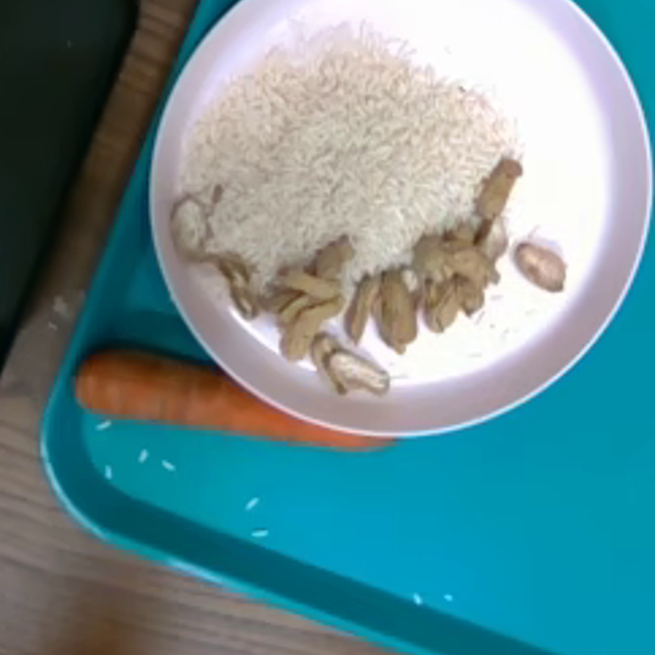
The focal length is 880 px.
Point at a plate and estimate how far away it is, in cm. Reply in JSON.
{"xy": [477, 20], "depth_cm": 32.8}
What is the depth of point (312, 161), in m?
0.334
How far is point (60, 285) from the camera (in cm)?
35.5
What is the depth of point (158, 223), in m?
0.329
